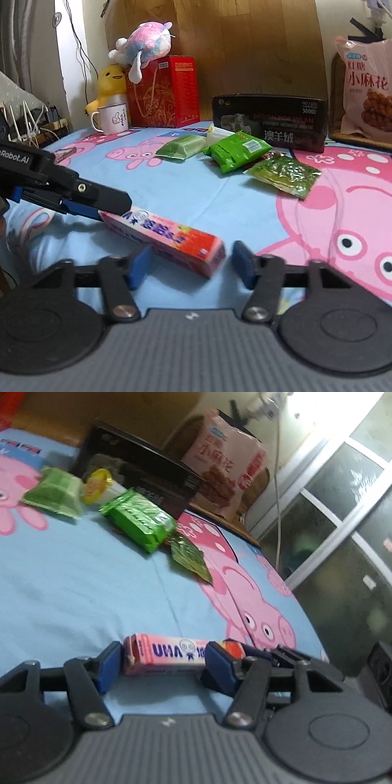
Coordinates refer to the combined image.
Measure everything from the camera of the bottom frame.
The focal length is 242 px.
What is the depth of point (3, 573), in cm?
13.9
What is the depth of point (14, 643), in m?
0.117
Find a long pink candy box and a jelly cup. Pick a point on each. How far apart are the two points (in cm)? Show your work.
Long pink candy box: pixel (165, 653), depth ≈ 14.7 cm
Jelly cup: pixel (98, 485), depth ≈ 25.3 cm
Gap in the image plane ≈ 18.1 cm
Depth gap = 25.3 - 14.7 = 10.6 cm
Distance = sqrt(gap in the image plane^2 + depth gap^2) = sqrt(18.1^2 + 10.6^2) = 21.0 cm
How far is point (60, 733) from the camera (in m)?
0.050
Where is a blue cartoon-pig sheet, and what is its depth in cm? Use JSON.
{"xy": [32, 589], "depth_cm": 14.9}
